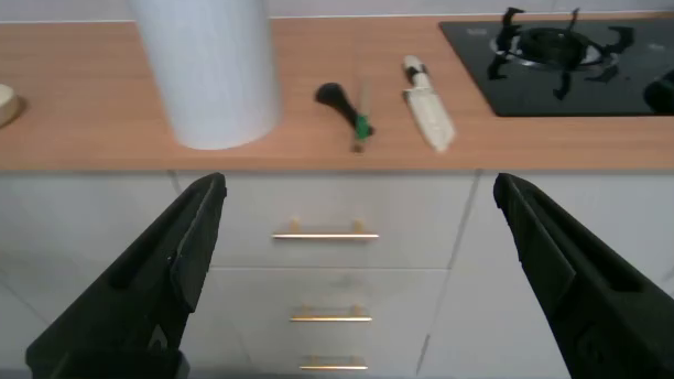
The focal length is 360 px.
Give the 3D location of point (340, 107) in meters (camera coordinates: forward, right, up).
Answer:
(0.492, 0.005, 0.113)

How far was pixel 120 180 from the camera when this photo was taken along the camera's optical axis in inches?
18.44

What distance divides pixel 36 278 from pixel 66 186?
12.70 inches

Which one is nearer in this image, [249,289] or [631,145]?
[631,145]

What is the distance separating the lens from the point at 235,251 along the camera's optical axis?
22.44 inches

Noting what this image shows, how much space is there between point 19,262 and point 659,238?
3.433 feet

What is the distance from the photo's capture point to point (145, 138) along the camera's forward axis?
0.47 metres

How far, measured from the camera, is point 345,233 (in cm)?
52.5

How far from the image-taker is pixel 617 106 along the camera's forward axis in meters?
0.50

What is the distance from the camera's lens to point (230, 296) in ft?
2.18

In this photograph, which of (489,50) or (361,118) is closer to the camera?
(361,118)

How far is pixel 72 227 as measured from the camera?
54.7cm

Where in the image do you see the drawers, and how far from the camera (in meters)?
(326, 203), 0.493 meters

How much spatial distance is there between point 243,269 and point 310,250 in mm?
125

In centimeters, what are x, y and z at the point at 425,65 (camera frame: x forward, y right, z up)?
(61.2, 15.1, 21.2)

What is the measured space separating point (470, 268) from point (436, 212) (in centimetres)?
15.0

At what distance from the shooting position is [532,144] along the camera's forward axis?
1.465 feet

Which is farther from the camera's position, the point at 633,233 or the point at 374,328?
the point at 374,328
